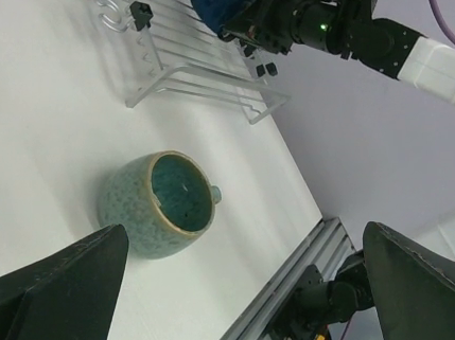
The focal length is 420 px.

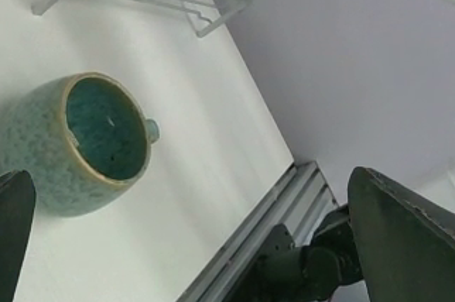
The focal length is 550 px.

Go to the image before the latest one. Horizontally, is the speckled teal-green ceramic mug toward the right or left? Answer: left
